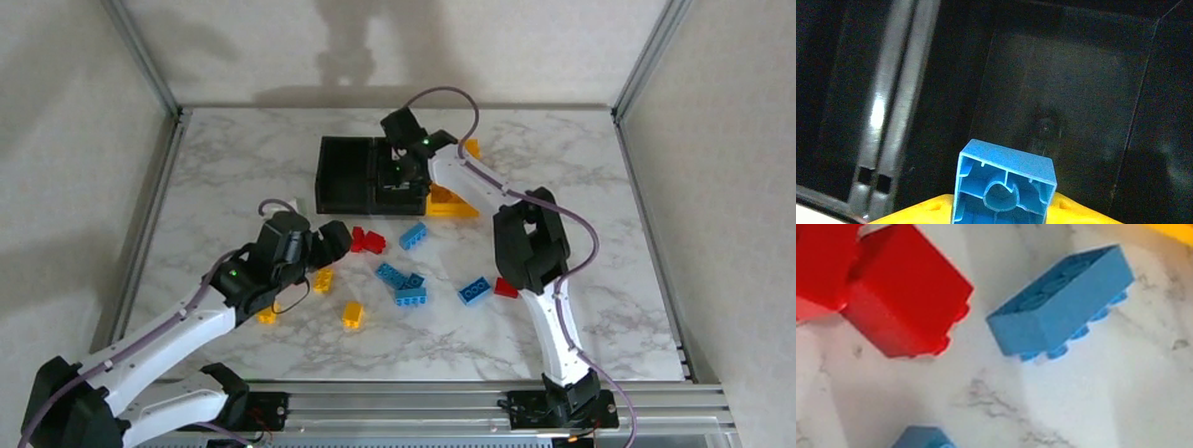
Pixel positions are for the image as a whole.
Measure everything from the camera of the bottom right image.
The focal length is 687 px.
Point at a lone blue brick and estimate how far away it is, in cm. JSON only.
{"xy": [1057, 303], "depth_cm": 28.1}
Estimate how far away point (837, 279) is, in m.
0.225
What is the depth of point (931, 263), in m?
0.248
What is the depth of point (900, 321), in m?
0.237
